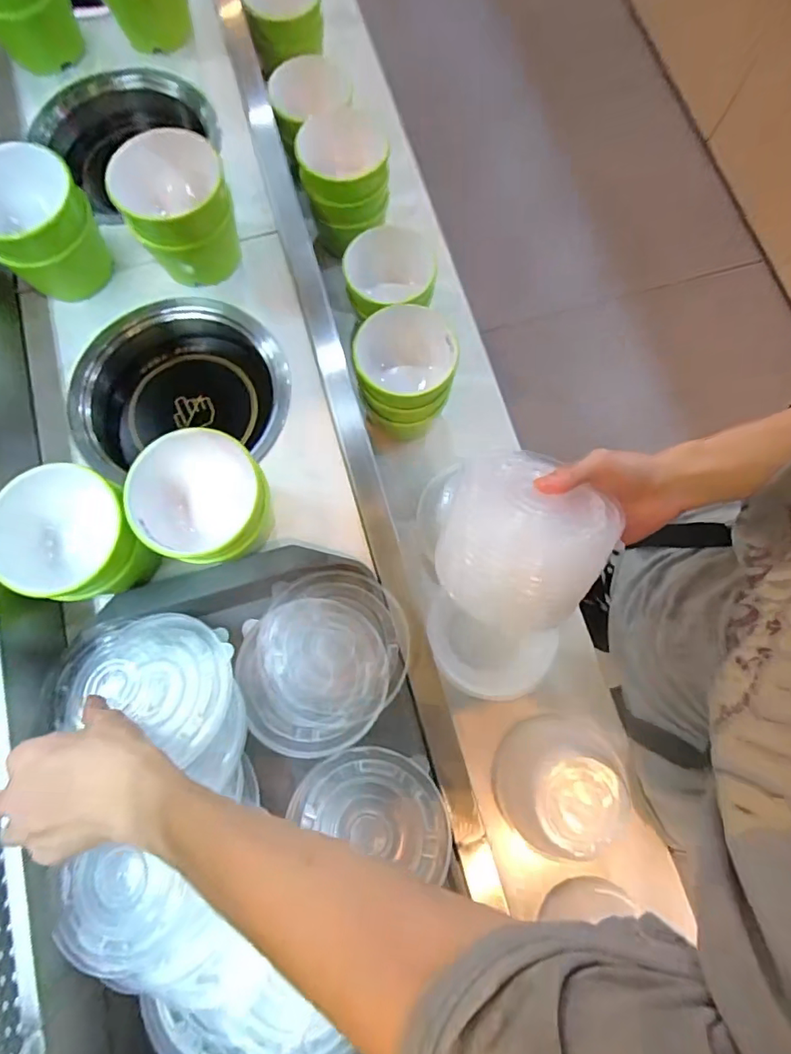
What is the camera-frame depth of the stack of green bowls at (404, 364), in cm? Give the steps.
Edges: (404, 304), (404, 438)
True size across the view ≈ 15.8 cm
Apparent size = 438 − 304 = 134 px
Focal length ≈ 520 px
Depth = focal length × true size ÷ apparent size = 520 × 15.8 ÷ 134 = 61.3 cm
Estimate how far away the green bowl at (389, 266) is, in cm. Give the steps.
Edges: (389, 223), (389, 306)
True size across the view ≈ 10.2 cm
Apparent size = 306 − 223 = 83 px
Depth = focal length × true size ÷ apparent size = 520 × 10.2 ÷ 83 = 63.9 cm
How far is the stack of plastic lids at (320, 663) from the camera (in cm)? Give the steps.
Edges: (320, 570), (320, 758)
True size across the view ≈ 17.5 cm
Apparent size = 758 − 570 = 188 px
Depth = focal length × true size ÷ apparent size = 520 × 17.5 ÷ 188 = 48.4 cm
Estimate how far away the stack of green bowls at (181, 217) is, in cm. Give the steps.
Edges: (177, 128), (177, 282)
True size across the view ≈ 16.3 cm
Apparent size = 282 − 128 = 154 px
Depth = focal length × true size ÷ apparent size = 520 × 16.3 ÷ 154 = 55.0 cm
